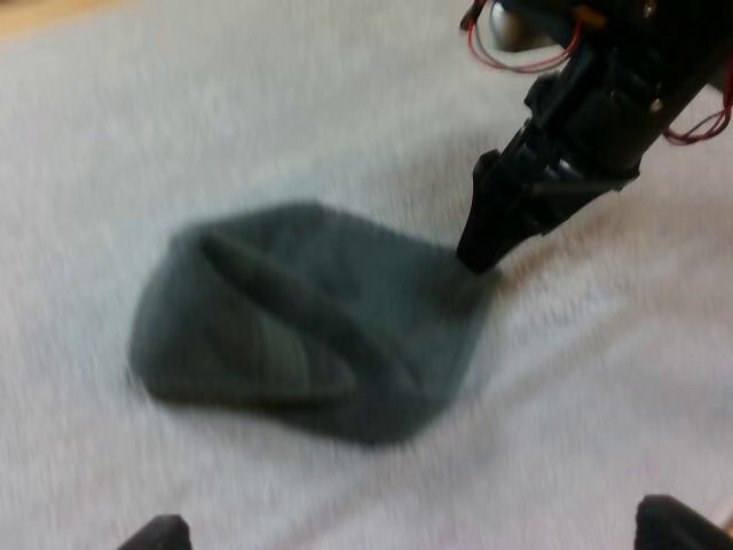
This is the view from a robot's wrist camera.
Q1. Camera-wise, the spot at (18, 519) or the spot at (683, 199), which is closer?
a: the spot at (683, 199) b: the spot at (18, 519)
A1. b

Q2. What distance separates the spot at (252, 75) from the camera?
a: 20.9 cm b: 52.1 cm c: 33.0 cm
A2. b

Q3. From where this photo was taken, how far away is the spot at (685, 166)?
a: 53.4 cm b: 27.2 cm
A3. a

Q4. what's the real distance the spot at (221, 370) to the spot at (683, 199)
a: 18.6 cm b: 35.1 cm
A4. b

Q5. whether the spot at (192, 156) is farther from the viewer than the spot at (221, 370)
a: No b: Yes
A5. b

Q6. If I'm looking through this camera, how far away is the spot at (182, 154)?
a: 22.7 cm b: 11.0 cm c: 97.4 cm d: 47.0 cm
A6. d

